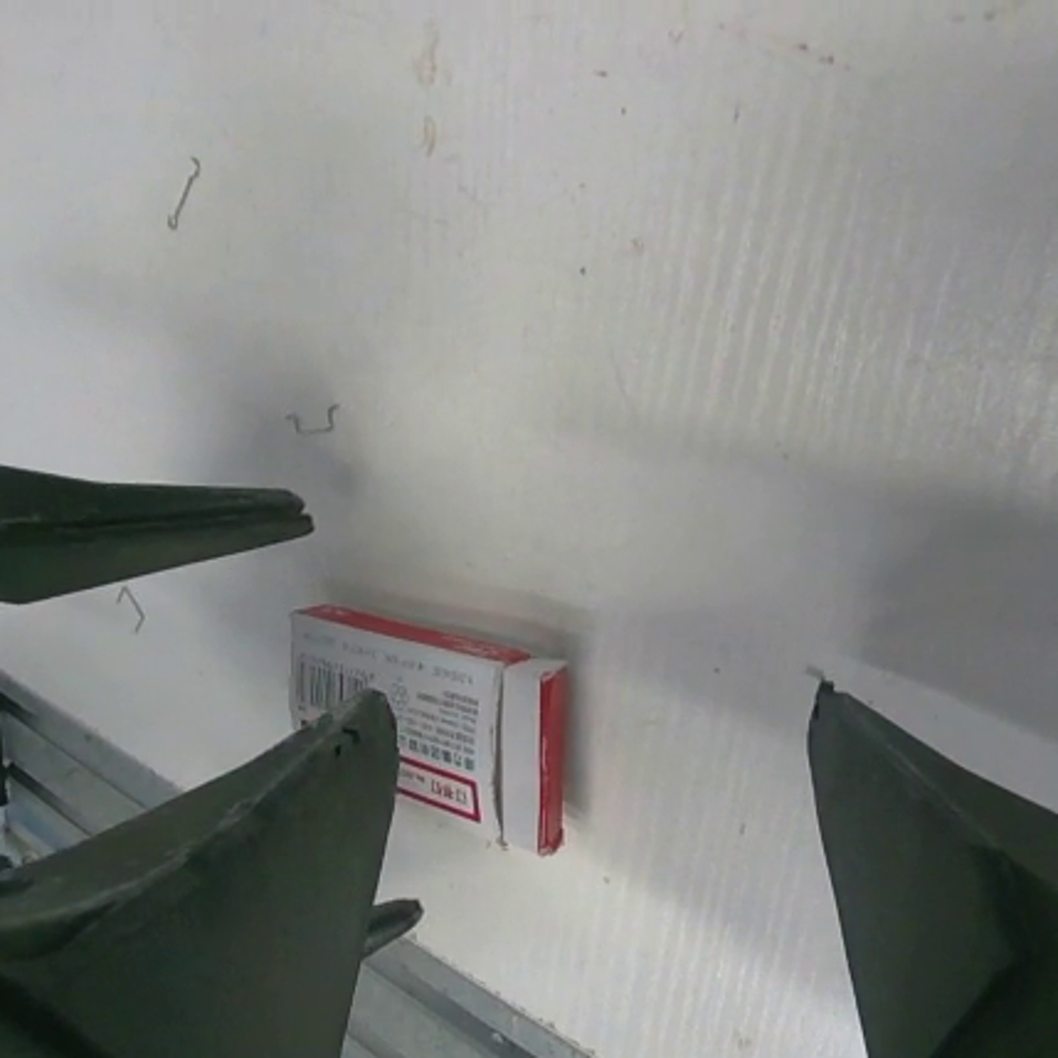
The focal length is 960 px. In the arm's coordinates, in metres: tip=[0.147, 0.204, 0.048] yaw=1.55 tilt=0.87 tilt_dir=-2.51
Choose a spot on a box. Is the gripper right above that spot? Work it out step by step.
Box: pixel (479, 704)
Where the gripper would land: (712, 660)
Error right in the image ≈ -0.047 m
Error up in the image ≈ -0.015 m
Image right, in the arm's axes = (cos(yaw), sin(yaw)) = (cos(1.55), sin(1.55)) = (0.021, 1.000)
Image up, in the arm's axes = (-sin(yaw), cos(yaw)) = (-1.000, 0.021)
Move = error right × image right + error up × image up = -0.047 × (0.021, 1.000) + (-0.015) × (-1.000, 0.021) = (0.014, -0.047) m
New position = tip + move = (0.147, 0.204) + (0.014, -0.047) = (0.161, 0.157) m
Distance to move = √(0.014² + (-0.047)²) = 0.049 m
Lined up (within 0.02 m)? 0.049 ≥ 0.02, so no
